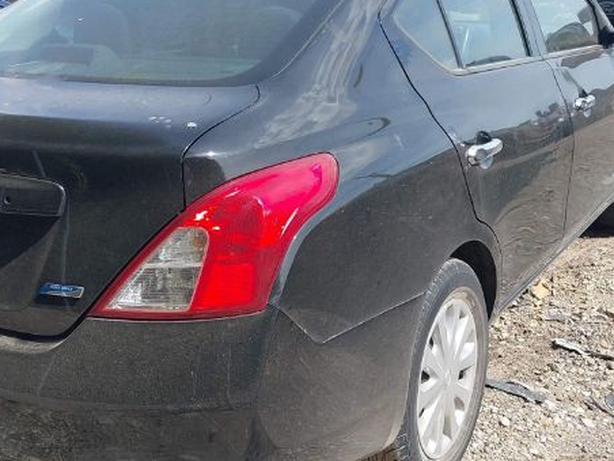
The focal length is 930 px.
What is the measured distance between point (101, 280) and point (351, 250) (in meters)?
0.59

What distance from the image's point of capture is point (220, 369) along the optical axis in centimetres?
200

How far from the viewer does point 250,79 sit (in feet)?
7.65

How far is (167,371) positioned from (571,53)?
2606 mm

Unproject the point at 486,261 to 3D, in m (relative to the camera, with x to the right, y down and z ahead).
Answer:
(0.57, 0.10, 3.02)

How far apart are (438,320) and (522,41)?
4.47 ft

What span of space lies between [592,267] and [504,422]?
1.70 m

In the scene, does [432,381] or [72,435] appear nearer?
[72,435]

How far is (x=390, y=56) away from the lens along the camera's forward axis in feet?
8.60

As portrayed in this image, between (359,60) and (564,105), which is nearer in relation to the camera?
(359,60)

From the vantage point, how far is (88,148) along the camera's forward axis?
80.8 inches

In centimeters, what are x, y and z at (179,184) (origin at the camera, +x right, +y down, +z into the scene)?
(-27, -10, 200)

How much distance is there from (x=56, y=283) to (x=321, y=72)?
86 centimetres

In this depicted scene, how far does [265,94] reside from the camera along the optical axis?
2.25 m

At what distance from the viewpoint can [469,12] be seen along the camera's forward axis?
3195 millimetres

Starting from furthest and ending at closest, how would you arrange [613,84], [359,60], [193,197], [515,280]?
[613,84] > [515,280] > [359,60] > [193,197]

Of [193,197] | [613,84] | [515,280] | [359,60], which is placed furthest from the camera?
[613,84]

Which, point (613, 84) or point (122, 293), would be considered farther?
point (613, 84)

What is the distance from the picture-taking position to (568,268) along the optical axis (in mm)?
4756

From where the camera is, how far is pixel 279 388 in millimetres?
2087

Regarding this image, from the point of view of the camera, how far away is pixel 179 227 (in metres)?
2.00

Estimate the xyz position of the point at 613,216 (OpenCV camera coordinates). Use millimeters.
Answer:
(1619, -77, 5076)

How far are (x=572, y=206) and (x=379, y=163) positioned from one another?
5.58ft
